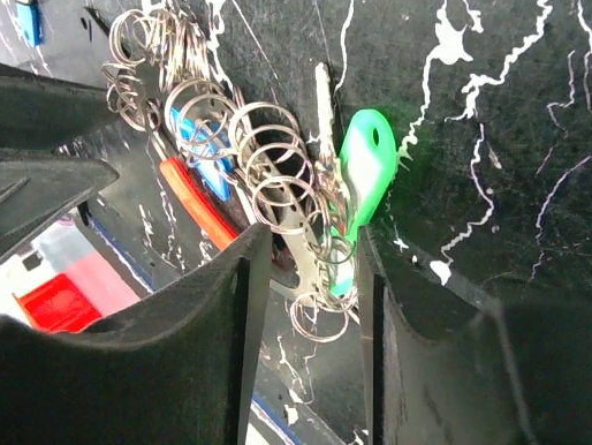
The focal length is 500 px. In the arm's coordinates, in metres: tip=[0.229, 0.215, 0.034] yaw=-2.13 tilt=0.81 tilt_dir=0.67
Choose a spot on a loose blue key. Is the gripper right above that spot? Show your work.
Loose blue key: at (27, 19)
Where the gripper would land: (340, 212)
Error right in the image ≈ -0.268 m
Error up in the image ≈ -0.001 m
Image right, in the arm's axes = (cos(yaw), sin(yaw)) = (cos(-2.13), sin(-2.13)) = (-0.531, -0.848)
Image up, in the arm's axes = (-sin(yaw), cos(yaw)) = (0.848, -0.531)
Move = error right × image right + error up × image up = -0.268 × (-0.531, -0.848) + (-0.001) × (0.848, -0.531) = (0.141, 0.228) m
Goal = tip + move = (0.229, 0.215) + (0.141, 0.228) = (0.370, 0.443) m
Distance to move = √(0.141² + 0.228²) = 0.268 m
Lined up (within 0.02 m)? 0.268 ≥ 0.02, so no
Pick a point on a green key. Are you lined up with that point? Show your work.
Green key: at (364, 168)
Where the gripper would land: (340, 212)
Error right in the image ≈ 0.007 m
Error up in the image ≈ 0.020 m
Image right, in the arm's axes = (cos(yaw), sin(yaw)) = (cos(-2.13), sin(-2.13)) = (-0.531, -0.848)
Image up, in the arm's axes = (-sin(yaw), cos(yaw)) = (0.848, -0.531)
Move = error right × image right + error up × image up = 0.007 × (-0.531, -0.848) + 0.020 × (0.848, -0.531) = (0.013, -0.017) m
Goal = tip + move = (0.229, 0.215) + (0.013, -0.017) = (0.242, 0.198) m
Distance to move = √(0.013² + (-0.017)²) = 0.021 m
Lined up (within 0.02 m)? 0.021 ≥ 0.02, so no
